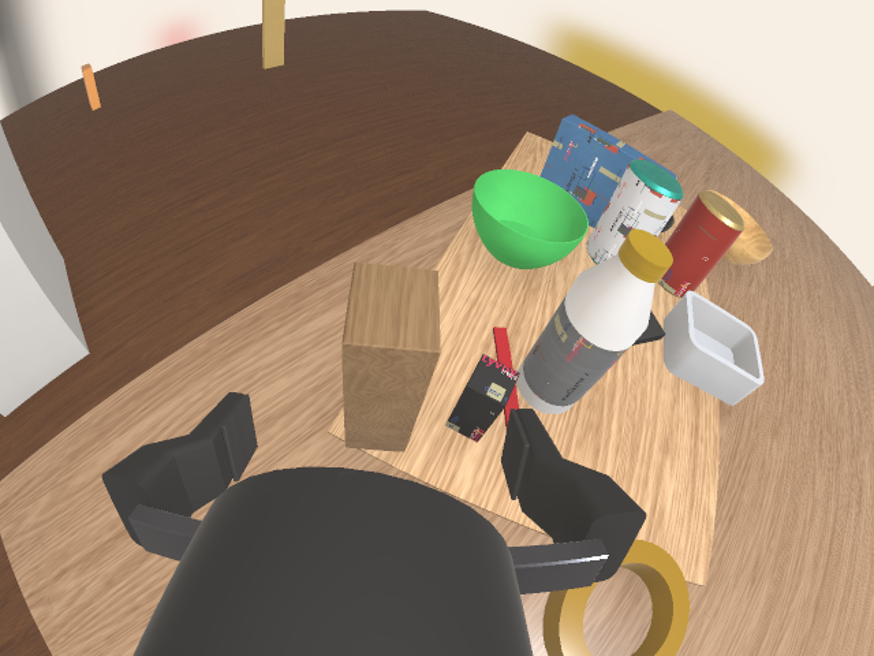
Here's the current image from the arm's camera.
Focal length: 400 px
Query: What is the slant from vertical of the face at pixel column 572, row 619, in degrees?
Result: Approx. 90 degrees.
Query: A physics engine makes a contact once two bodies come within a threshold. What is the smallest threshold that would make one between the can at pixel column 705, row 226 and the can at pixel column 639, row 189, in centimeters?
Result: Approx. 2.8 centimeters.
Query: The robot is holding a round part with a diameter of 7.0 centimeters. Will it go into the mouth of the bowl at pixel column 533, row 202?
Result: Yes.
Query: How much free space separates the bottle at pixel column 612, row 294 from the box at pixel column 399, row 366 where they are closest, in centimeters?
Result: Approx. 8.9 centimeters.
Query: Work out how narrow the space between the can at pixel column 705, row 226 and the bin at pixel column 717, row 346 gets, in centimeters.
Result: Approx. 3.6 centimeters.
